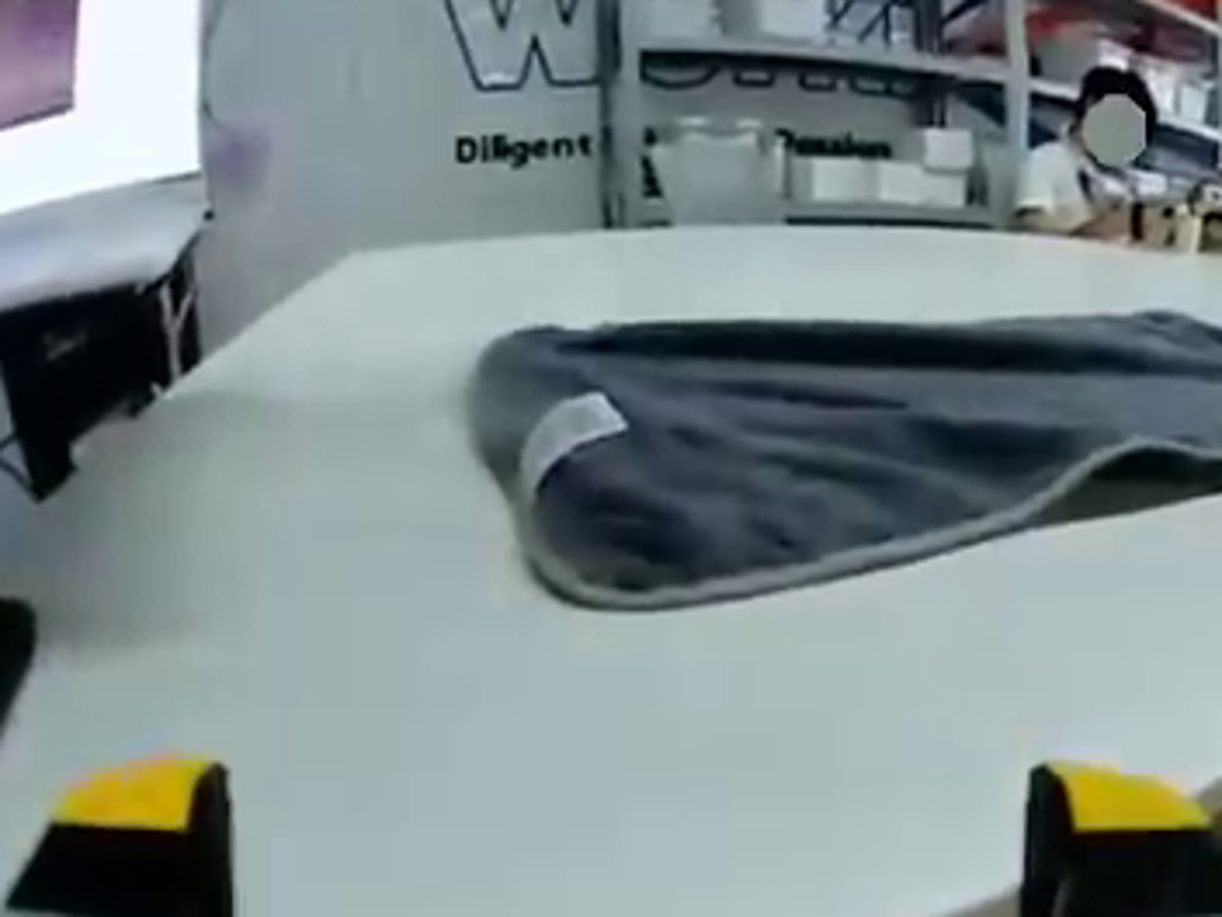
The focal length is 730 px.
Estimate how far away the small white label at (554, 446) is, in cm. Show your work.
Real span ~ 4.8 cm
Endpoints: (516, 477), (610, 401)
Span in the image = sqrt((610 - 516)**2 + (477 - 401)**2) = 121 px
Distance = focal length * real span / span in the image = 730 * 4.8 / 121 = 29.0 cm
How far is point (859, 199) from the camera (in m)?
2.407
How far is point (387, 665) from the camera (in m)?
0.203
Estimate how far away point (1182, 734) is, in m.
0.154
